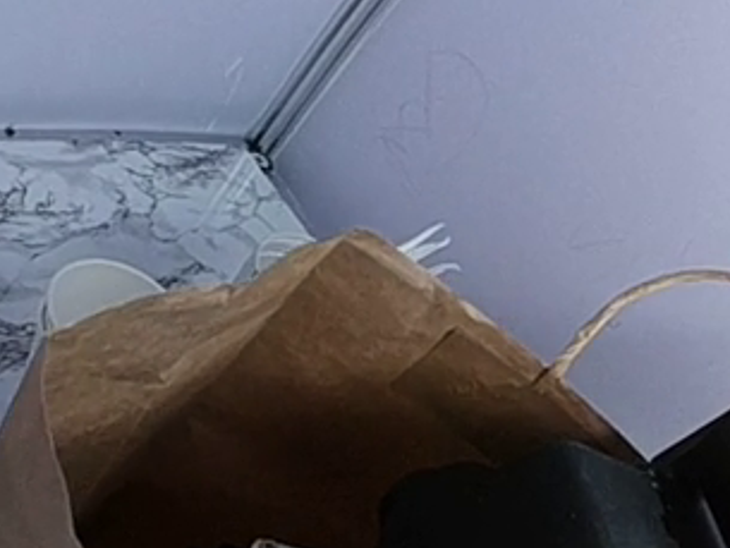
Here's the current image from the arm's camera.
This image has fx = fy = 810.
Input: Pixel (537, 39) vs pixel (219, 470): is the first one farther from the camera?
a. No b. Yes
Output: b. Yes
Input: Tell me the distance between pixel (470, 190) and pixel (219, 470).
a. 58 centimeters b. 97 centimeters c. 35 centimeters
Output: a. 58 centimeters
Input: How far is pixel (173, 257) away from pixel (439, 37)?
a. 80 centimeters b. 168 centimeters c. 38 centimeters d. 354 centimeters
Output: c. 38 centimeters
